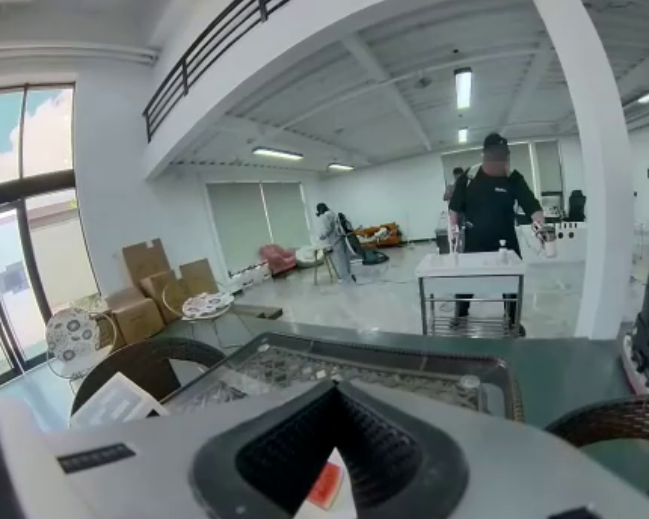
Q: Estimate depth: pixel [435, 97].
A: 2.74m
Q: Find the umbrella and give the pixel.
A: The camera can't see the umbrella from here.
